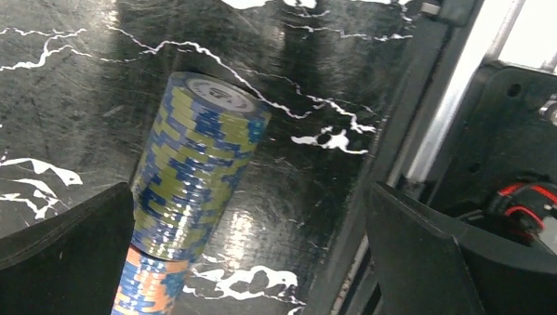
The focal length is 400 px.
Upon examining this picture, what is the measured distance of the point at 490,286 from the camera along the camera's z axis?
0.241 ft

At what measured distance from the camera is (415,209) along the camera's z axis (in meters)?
0.114

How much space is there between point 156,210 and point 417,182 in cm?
13.1

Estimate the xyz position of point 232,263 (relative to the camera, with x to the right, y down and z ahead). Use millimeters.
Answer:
(-25, 56, 215)

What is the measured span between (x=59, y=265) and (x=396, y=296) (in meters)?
0.090

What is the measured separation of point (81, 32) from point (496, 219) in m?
0.203

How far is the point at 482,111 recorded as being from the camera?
0.627ft

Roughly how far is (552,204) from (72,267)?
0.767 ft

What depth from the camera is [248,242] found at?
0.689 ft

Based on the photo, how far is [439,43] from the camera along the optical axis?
18.6cm

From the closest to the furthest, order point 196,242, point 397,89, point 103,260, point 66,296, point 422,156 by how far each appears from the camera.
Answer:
point 66,296
point 103,260
point 196,242
point 397,89
point 422,156

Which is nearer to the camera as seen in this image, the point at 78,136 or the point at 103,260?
the point at 103,260

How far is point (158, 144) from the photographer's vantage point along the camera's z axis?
142mm

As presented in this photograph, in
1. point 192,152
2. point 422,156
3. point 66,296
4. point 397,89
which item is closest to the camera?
point 66,296

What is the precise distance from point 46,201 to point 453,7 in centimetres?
20.2

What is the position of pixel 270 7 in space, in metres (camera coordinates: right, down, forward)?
(-0.003, -0.059, 0.155)

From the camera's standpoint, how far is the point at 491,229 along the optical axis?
19.3 centimetres

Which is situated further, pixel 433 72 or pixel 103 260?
pixel 433 72

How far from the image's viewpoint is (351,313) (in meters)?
0.250

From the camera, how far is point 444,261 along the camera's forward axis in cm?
9.1

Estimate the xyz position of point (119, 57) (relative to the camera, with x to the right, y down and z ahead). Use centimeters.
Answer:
(-6.4, -4.0, 15.5)

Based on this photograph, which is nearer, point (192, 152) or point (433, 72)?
point (192, 152)

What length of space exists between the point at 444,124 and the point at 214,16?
0.396 feet
